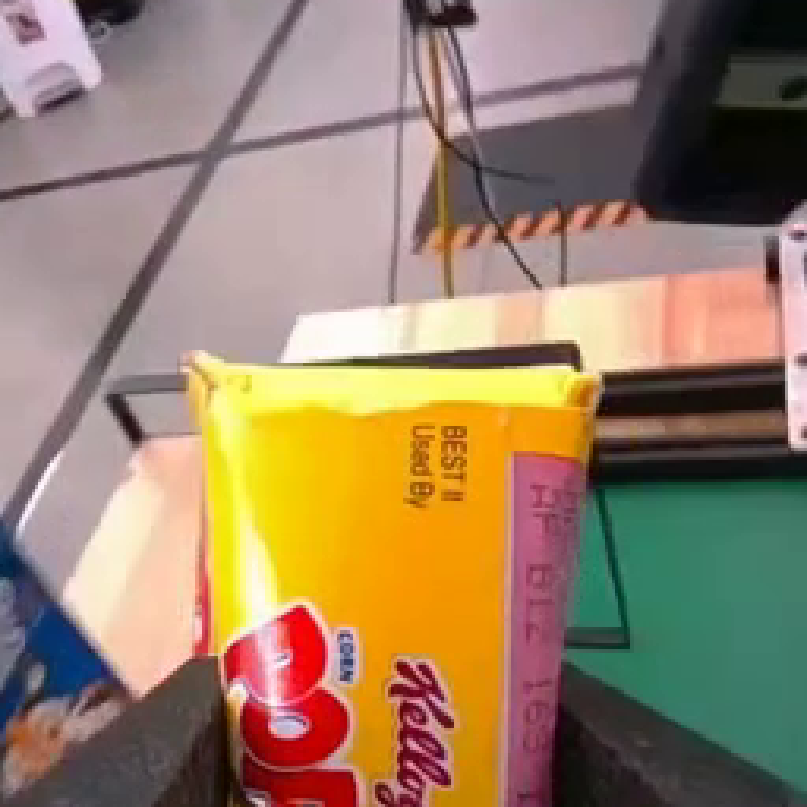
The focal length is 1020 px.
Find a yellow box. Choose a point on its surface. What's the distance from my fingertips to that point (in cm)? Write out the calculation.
Where the fingertips would meet: at (381, 702), depth ≈ 11.0 cm
Yellow box: at (376, 736), depth ≈ 8.9 cm
Forward = object depth - fingertip depth = 8.9 - 11.0 = -2.1 cm
Right of the fingertips ≈ -0.2 cm
Down from the fingertips ≈ -0.1 cm
Distance = sqrt(forward^2 + right^2 + down^2) = sqrt((-2.1)^2 + (-0.2)^2 + (-0.1)^2) = 2.1 cm
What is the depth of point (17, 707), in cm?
28.6
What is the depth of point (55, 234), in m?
2.916
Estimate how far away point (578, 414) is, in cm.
9.0
